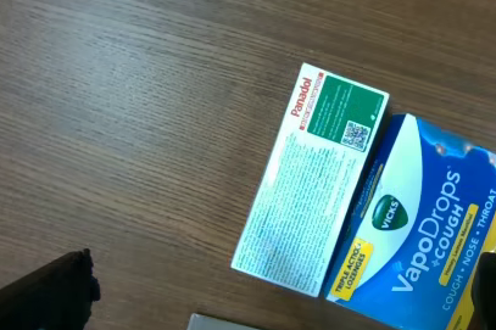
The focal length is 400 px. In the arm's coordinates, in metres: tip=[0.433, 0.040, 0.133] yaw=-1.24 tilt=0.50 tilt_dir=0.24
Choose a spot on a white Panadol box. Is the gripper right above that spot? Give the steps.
White Panadol box: pixel (310, 175)
Spot straight below the gripper: (273, 203)
Offset right in the picture: about 0.020 m
Offset up in the picture: about 0.015 m
Picture right, in the arm's axes = (cos(yaw), sin(yaw)) = (cos(-1.24), sin(-1.24)) = (0.325, -0.946)
Picture up, in the arm's axes = (-sin(yaw), cos(yaw)) = (0.946, 0.325)
Move = offset right * picture right + offset up * picture up = 0.020 * (0.325, -0.946) + 0.015 * (0.946, 0.325) = (0.021, -0.014) m
New position = tip + move = (0.433, 0.040) + (0.021, -0.014) = (0.454, 0.026) m
Distance to move = sqrt(0.021^2 + (-0.014)^2) = 0.025 m
Lined up (within 0.02 m)? 0.025 >= 0.02, so no
